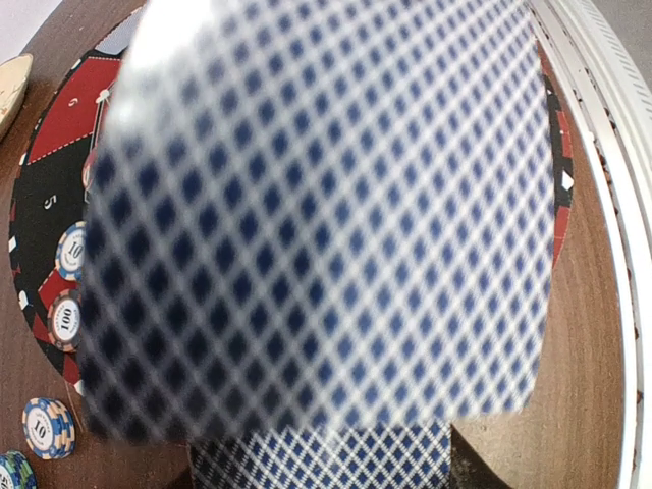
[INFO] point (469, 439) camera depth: 149 mm
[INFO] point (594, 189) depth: 188 mm
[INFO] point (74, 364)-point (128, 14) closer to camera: Point (74, 364)
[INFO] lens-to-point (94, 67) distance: 259 mm
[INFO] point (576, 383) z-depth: 152 mm
